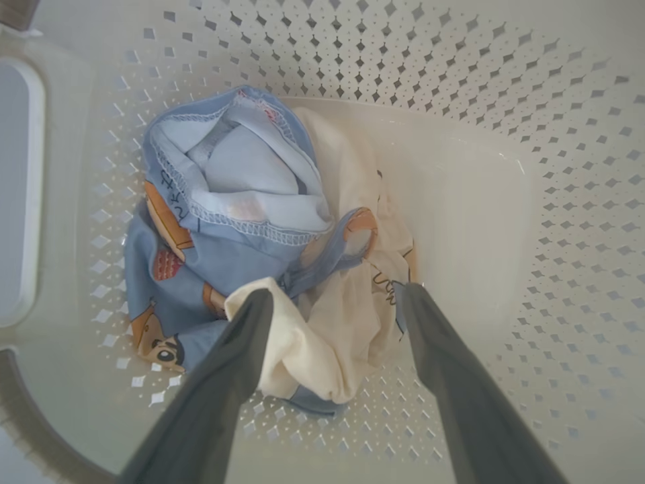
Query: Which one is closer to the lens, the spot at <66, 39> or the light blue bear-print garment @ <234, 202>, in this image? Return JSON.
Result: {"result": "spot at <66, 39>"}
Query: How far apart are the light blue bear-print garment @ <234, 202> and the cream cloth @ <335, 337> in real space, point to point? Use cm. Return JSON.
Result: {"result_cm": 8.0}
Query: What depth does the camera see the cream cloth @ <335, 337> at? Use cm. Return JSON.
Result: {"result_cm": 15.6}
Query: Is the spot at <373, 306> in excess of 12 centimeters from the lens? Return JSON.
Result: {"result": true}
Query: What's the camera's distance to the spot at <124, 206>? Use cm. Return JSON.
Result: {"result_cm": 16.7}
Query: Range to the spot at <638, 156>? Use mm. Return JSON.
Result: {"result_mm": 141}
